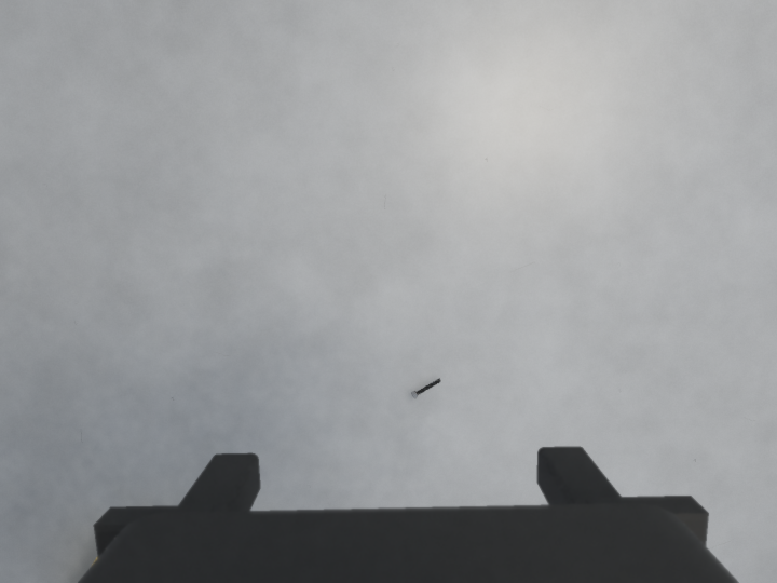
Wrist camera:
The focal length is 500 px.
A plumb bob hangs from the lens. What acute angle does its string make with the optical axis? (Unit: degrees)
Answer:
11
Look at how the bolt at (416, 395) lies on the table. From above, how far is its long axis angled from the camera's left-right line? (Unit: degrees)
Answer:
31
